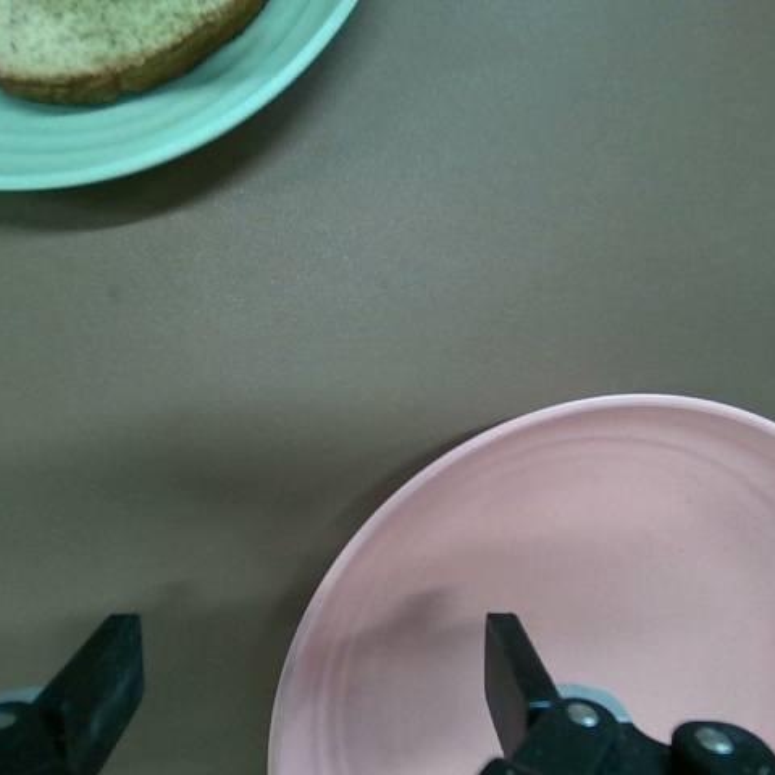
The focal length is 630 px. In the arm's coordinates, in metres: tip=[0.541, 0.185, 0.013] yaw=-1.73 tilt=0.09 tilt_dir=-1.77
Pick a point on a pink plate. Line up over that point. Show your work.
Pink plate: at (669, 541)
Spot straight below the gripper: (314, 631)
Offset right in the image ≈ 0.112 m
Offset up in the image ≈ 0.011 m
Image right, in the arm's axes = (cos(yaw), sin(yaw)) = (cos(-1.73), sin(-1.73)) = (-0.159, -0.987)
Image up, in the arm's axes = (-sin(yaw), cos(yaw)) = (0.987, -0.159)
Move = offset right · image right + offset up · image up = 0.112 · (-0.159, -0.987) + 0.011 · (0.987, -0.159) = (-0.007, -0.112) m
Goal = tip + move = (0.541, 0.185) + (-0.007, -0.112) = (0.534, 0.073) m
Length of the move = √((-0.007)² + (-0.112)²) = 0.112 m
Lined up already (within 0.02 m)? 0.112 ≥ 0.02, so no
